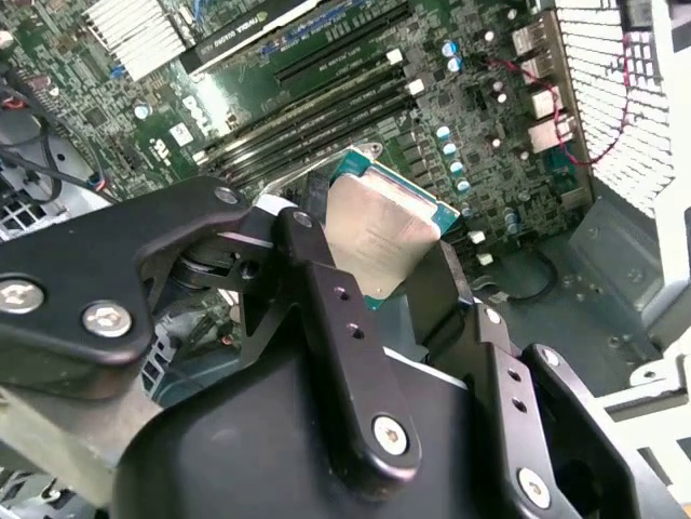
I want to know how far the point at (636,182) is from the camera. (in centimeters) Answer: Approximately 20.6 cm.
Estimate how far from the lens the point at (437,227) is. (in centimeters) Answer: Approximately 14.5 cm.
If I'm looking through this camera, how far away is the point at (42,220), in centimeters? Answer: Its depth is about 32.7 cm.
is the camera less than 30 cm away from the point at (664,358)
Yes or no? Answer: yes
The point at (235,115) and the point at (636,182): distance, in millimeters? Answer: Straight line: 235 mm.
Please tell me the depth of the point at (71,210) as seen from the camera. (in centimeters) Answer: It's 33.9 cm away.
